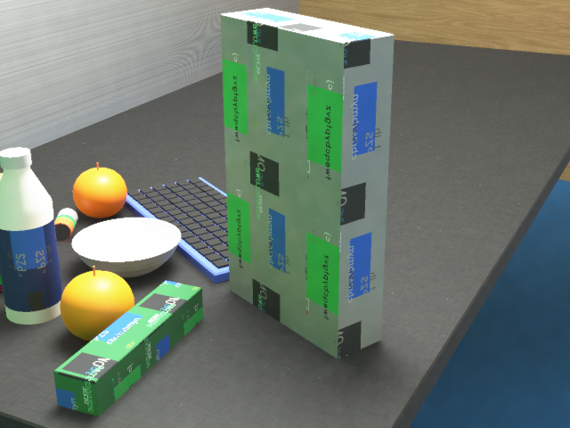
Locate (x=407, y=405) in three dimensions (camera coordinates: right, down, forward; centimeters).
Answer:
(10.9, 17.1, 76.7)

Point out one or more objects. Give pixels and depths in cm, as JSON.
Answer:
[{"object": "box", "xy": [127, 349], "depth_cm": 78.5}]

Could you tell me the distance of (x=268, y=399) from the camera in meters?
0.774

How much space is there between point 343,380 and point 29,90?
946 mm

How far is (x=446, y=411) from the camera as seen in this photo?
1848 mm

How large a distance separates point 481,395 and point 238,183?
1.194 meters

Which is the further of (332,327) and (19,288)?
(19,288)

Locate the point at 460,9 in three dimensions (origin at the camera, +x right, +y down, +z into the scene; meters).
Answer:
(0.657, -0.764, 3.204)

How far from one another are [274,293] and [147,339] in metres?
0.152

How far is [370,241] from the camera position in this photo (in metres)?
0.812

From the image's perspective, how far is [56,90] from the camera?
1572mm

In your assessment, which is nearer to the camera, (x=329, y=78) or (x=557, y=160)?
(x=329, y=78)

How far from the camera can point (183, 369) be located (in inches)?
32.29

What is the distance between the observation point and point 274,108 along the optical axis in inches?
32.19

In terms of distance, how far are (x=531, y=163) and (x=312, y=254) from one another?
2.177ft

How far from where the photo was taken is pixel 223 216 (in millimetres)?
1130

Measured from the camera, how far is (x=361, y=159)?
0.771 m

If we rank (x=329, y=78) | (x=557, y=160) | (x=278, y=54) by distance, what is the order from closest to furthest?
(x=329, y=78) < (x=278, y=54) < (x=557, y=160)
